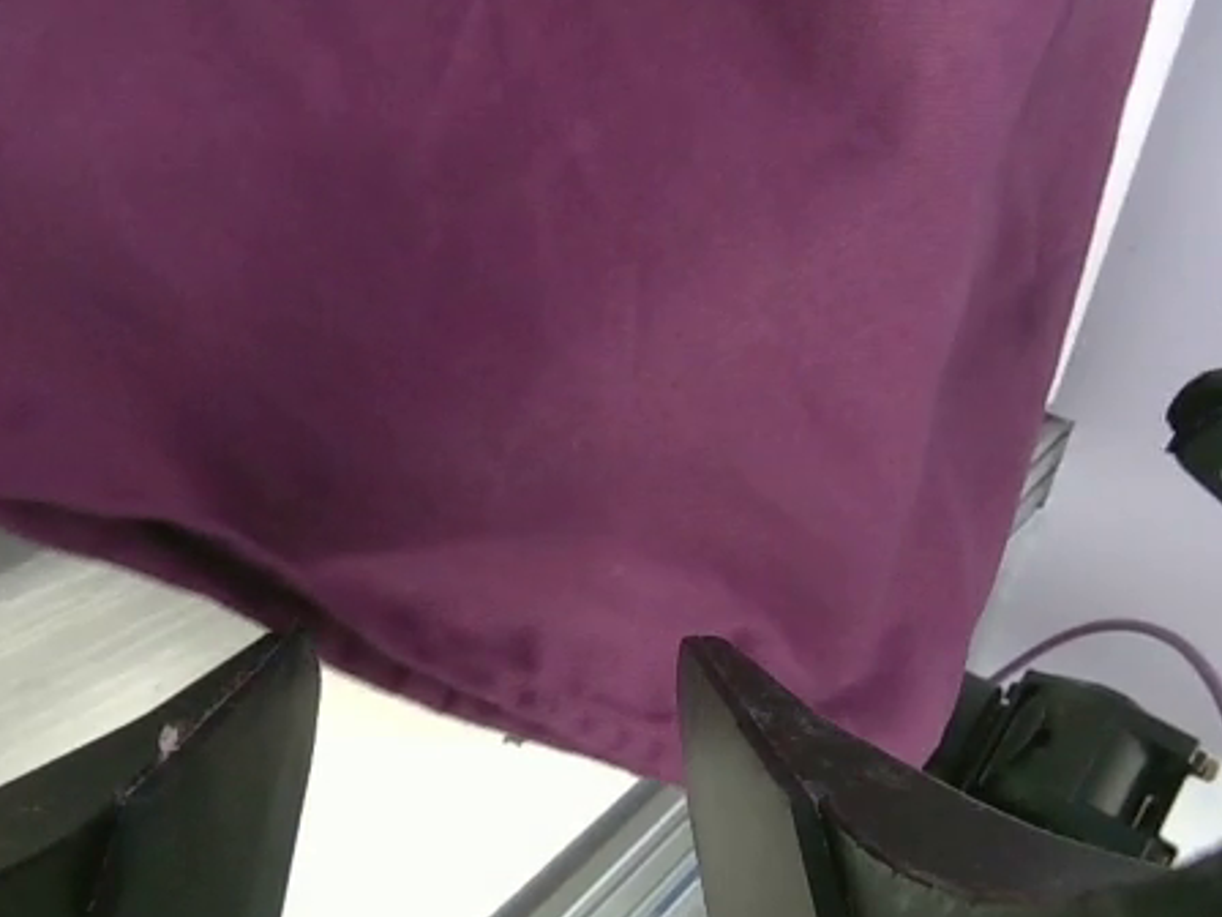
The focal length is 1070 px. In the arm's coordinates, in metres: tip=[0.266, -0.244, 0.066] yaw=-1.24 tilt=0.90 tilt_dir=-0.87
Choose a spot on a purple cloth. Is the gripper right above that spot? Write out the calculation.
Purple cloth: at (519, 274)
Where the gripper would land: (318, 549)
Error right in the image ≈ 0.047 m
Error up in the image ≈ 0.032 m
Image right, in the arm's axes = (cos(yaw), sin(yaw)) = (cos(-1.24), sin(-1.24)) = (0.325, -0.946)
Image up, in the arm's axes = (-sin(yaw), cos(yaw)) = (0.946, 0.325)
Move = error right × image right + error up × image up = 0.047 × (0.325, -0.946) + 0.032 × (0.946, 0.325) = (0.046, -0.034) m
New position = tip + move = (0.266, -0.244) + (0.046, -0.034) = (0.312, -0.278) m
Length of the move = √(0.046² + (-0.034)²) = 0.057 m
Lined up (within 0.02 m)? 0.057 ≥ 0.02, so no
